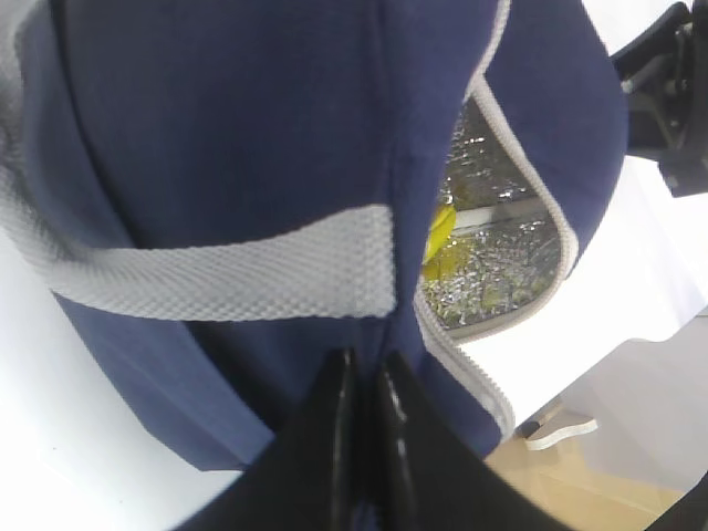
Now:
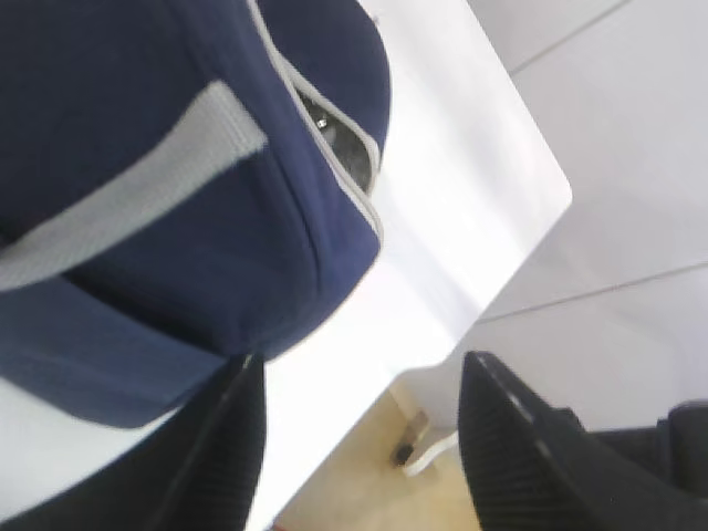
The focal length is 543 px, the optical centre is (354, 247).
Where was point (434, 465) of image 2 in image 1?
[557, 447]
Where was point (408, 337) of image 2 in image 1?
[638, 309]
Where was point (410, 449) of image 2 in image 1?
[537, 425]
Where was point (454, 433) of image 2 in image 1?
[588, 420]
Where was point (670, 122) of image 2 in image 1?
out of view
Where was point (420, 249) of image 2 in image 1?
[663, 225]
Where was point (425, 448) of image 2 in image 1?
[553, 429]
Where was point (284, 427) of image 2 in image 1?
[523, 359]
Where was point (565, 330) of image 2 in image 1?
out of view
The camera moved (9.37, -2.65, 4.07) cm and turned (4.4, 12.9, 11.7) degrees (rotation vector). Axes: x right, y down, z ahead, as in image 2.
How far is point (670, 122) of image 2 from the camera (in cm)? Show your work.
In image 1: out of view, so can't triangulate
Depth by eye ≈ 69.9 cm
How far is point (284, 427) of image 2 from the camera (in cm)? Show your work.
In image 1: (523, 359)
Lens distortion: small
With the camera's turn undone = (523, 359) rotated by (-4.4, -12.9, -11.7) degrees = (421, 373)
Disparity in x = 421 − 284 = 137 px
Pixels from centre = 421 − 354 = 67 px
Depth = (focal length × move right − pixels from centre × move ahead) ÷ disparity = (543 × 9.37 − 67 × 4.07) ÷ 137 = (5087.91 − 272.69) ÷ 137 = 4815.22 ÷ 137 = 35.1 cm
